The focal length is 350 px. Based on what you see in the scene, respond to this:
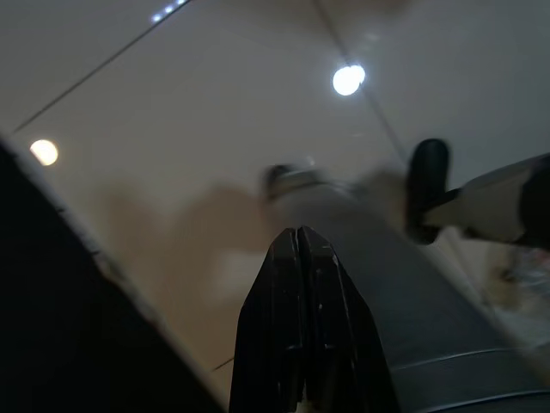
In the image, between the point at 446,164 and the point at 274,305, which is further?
the point at 446,164

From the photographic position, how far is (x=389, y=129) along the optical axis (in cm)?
59.1

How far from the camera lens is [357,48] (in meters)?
0.562

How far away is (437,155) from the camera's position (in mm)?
584

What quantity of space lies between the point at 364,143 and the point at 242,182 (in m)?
0.221

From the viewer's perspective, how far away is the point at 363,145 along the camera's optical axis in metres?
0.595

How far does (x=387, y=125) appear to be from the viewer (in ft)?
1.934

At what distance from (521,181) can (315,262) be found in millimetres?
348

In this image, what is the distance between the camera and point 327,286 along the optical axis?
0.078 metres

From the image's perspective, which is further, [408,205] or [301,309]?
[408,205]

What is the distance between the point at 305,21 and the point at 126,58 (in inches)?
11.74

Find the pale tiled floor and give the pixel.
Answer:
(215, 129)

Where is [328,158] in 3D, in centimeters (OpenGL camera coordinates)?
(9.2, 8.3, -59.6)

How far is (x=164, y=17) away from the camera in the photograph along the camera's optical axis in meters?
0.544

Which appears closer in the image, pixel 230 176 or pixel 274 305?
pixel 274 305

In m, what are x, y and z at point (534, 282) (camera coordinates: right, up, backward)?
(0.477, -0.139, -0.626)

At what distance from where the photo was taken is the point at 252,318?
0.247 feet

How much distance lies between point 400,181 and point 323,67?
0.238m
